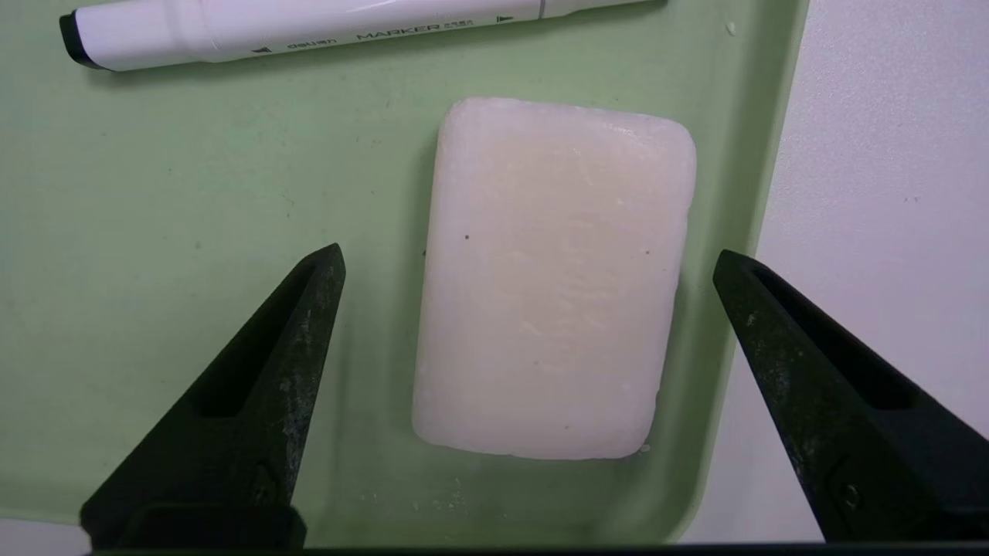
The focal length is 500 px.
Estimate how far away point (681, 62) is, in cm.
13.4
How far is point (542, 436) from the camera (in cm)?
12.2
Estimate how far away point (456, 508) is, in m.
0.15
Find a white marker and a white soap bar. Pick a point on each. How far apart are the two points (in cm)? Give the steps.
White marker: pixel (308, 26), depth ≈ 12.0 cm
White soap bar: pixel (553, 279), depth ≈ 11.5 cm
Difference in the image plane ≈ 8.5 cm
Depth difference = 12.0 - 11.5 = 0.5 cm
Straight-line distance = sqrt(difference in the image plane^2 + depth difference^2) = sqrt(8.5^2 + 0.5^2) = 8.5 cm
